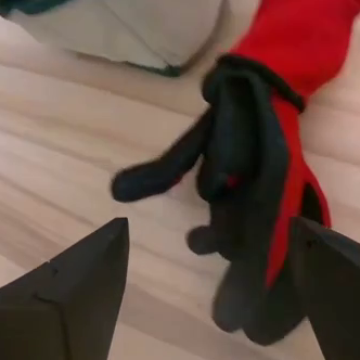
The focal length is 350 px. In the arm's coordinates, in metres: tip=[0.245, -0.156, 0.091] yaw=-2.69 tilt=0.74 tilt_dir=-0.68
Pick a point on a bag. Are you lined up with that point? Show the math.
Bag: pixel (127, 23)
Going straight down, the gripper lands at: (239, 243)
Gap right in the image ≈ -0.049 m
Gap up in the image ≈ 0.113 m
Image right, in the arm's axes = (cos(yaw), sin(yaw)) = (cos(-2.69), sin(-2.69)) = (-0.900, -0.436)
Image up, in the arm's axes = (-sin(yaw), cos(yaw)) = (0.436, -0.900)
Move = gap right × image right + gap up × image up = -0.049 × (-0.900, -0.436) + 0.113 × (0.436, -0.900) = (0.093, -0.080) m
New position = tip + move = (0.245, -0.156) + (0.093, -0.080) = (0.338, -0.236) m
Length of the move = √(0.093² + (-0.080)²) = 0.123 m
Lined up (within 0.02 m)? 0.123 ≥ 0.02, so no
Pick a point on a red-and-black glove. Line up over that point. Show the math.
Red-and-black glove: pixel (272, 158)
Going straight down, the gripper lands at: (239, 243)
Gap right in the image ≈ 0.016 m
Gap up in the image ≈ 0.036 m
Image right, in the arm's axes = (cos(yaw), sin(yaw)) = (cos(-2.69), sin(-2.69)) = (-0.900, -0.436)
Image up, in the arm's axes = (-sin(yaw), cos(yaw)) = (0.436, -0.900)
Move = gap right × image right + gap up × image up = 0.016 × (-0.900, -0.436) + 0.036 × (0.436, -0.900) = (0.001, -0.039) m
New position = tip + move = (0.245, -0.156) + (0.001, -0.039) = (0.246, -0.195) m
Length of the move = √(0.001² + (-0.039)²) = 0.039 m
Lined up already (within 0.02 m)? 0.039 ≥ 0.02, so no
